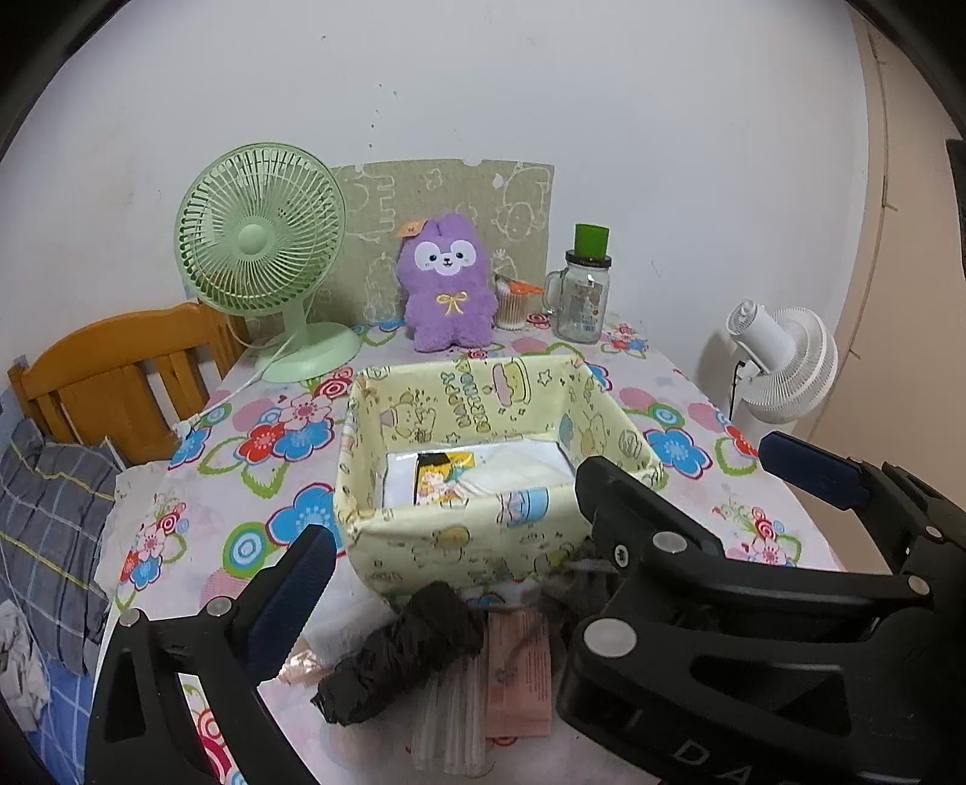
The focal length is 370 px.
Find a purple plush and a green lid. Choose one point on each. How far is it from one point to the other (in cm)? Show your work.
Purple plush: at (447, 284), depth ≈ 49.9 cm
Green lid: at (591, 241), depth ≈ 48.3 cm
Offset across the image ≈ 22.1 cm
Depth offset = 49.9 − 48.3 = 1.6 cm
Straight-line distance = √(offset across the image² + depth offset²) = √(22.1² + 1.6²) = 22.2 cm
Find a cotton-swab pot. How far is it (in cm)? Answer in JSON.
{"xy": [514, 305], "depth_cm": 57.7}
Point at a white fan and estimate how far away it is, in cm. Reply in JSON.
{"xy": [785, 369], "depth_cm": 59.5}
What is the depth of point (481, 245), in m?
0.537
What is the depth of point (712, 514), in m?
0.297
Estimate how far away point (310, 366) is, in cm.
47.2
